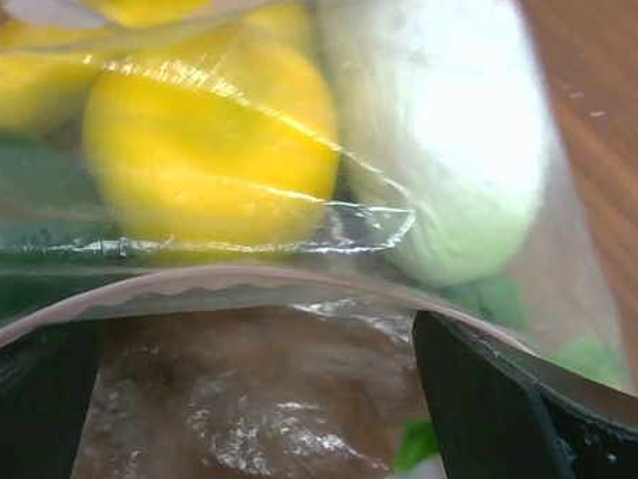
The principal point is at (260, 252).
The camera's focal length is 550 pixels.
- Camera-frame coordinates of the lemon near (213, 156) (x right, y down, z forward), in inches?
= (-0.5, -1.0, 5.9)
